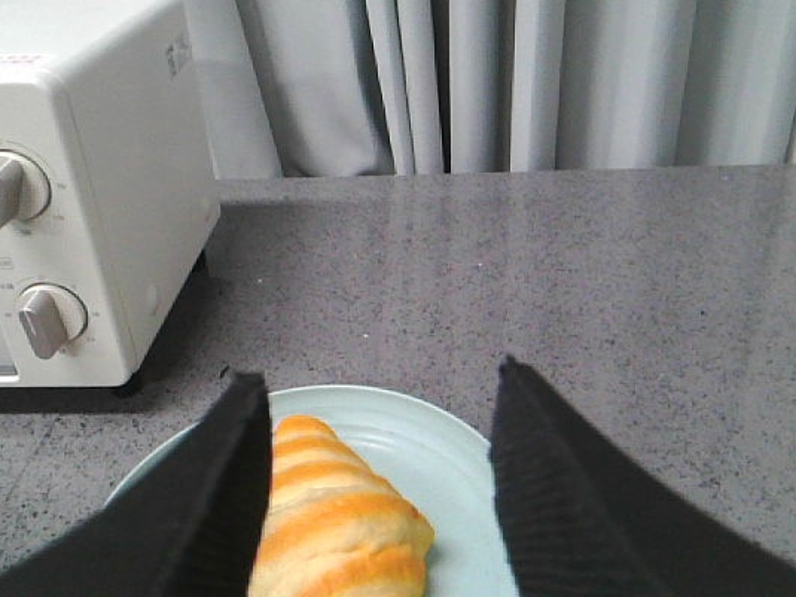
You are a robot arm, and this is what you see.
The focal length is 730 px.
Q: In tool terms, how much left/right and up/down until the tool tip points at the bread?
[a] 1.6 cm left and 14.9 cm up [b] 1.6 cm left and 14.9 cm down
A: b
Q: In the direction the gripper is pointing, how far off is the bread?
[a] 22.5 cm [b] 13.2 cm [c] 38.3 cm
A: b
